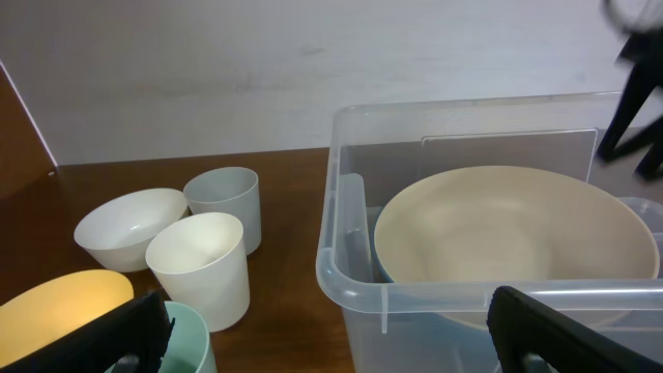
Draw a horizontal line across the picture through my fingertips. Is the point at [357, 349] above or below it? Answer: below
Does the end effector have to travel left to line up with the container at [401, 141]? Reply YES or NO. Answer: NO
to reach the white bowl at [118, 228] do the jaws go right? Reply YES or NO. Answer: NO
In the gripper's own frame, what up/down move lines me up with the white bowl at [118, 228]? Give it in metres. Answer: 0.153 m down
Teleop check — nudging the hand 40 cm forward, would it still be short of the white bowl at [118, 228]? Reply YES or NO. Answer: NO
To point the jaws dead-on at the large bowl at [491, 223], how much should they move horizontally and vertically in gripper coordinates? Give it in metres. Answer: 0.161 m right, 0.110 m down
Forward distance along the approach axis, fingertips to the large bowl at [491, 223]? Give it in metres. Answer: 0.219 m
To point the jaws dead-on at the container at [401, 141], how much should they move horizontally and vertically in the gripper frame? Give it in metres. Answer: 0.074 m right, 0.044 m down
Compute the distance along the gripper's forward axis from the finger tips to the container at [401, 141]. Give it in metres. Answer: 0.280 m
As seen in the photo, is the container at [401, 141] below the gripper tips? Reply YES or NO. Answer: NO
